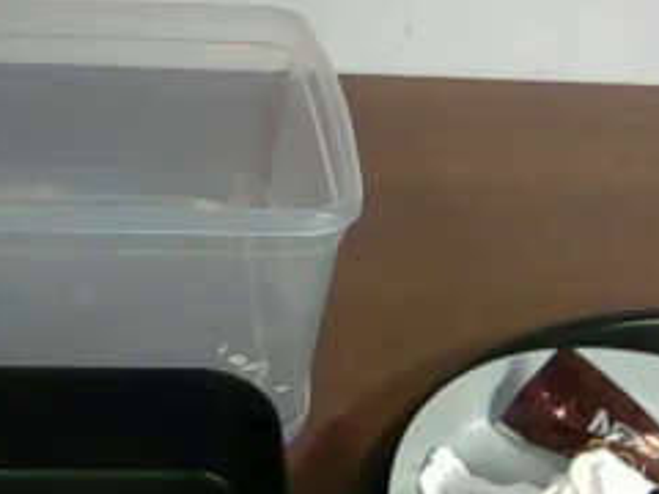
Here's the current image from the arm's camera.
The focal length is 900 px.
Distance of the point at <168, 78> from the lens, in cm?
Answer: Around 42.5 centimetres.
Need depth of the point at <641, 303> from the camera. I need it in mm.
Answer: Around 440 millimetres.
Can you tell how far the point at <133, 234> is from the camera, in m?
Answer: Around 0.259 metres.
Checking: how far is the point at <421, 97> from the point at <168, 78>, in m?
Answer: Around 0.231 metres.
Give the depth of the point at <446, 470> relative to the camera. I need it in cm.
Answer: Around 31.9 centimetres.
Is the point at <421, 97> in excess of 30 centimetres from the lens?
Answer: Yes.
